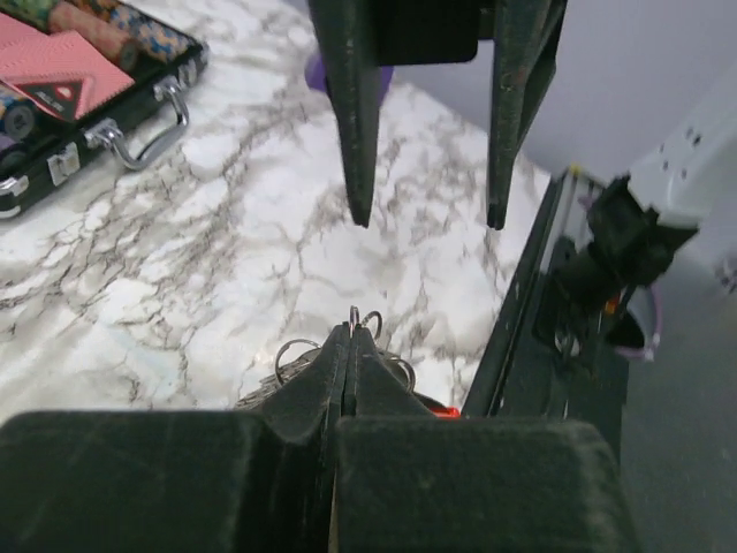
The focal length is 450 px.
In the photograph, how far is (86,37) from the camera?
423 millimetres

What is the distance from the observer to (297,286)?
38.8cm

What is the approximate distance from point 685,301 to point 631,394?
24.8 cm

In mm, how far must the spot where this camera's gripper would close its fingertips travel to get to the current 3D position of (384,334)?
244

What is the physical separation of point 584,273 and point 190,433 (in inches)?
20.39

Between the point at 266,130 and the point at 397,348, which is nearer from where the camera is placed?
the point at 397,348

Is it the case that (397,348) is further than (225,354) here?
Yes

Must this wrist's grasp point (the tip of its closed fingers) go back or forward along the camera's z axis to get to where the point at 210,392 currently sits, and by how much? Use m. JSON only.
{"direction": "forward", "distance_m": 0.156}

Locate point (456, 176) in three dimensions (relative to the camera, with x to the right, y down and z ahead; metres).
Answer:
(0.112, -0.139, 0.596)

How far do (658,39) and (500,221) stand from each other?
2.124 feet

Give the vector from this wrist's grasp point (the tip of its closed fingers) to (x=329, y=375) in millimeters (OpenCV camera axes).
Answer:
(-3, 2, -49)

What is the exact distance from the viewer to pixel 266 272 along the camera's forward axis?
1.261ft

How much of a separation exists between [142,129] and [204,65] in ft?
0.39

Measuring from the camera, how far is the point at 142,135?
1.394 feet

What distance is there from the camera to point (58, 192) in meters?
0.35

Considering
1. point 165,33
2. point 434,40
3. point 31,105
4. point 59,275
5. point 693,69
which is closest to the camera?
point 434,40

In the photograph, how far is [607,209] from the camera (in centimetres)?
44.4

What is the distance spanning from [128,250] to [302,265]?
5.47 inches

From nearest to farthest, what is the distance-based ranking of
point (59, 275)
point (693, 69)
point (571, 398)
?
point (59, 275), point (571, 398), point (693, 69)

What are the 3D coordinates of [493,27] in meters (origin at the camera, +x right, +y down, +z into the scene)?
(0.045, -0.094, 0.165)

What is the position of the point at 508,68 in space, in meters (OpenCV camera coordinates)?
(0.037, -0.057, 0.121)

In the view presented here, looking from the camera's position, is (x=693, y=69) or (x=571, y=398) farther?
(x=693, y=69)

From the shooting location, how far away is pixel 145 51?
1.515 ft

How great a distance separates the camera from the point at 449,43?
0.561 ft

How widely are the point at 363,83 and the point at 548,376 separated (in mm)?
378

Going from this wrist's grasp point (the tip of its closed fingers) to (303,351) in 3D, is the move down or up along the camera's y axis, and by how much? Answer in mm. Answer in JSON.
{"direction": "down", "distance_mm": 36}

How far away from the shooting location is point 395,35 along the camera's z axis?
6.73 inches
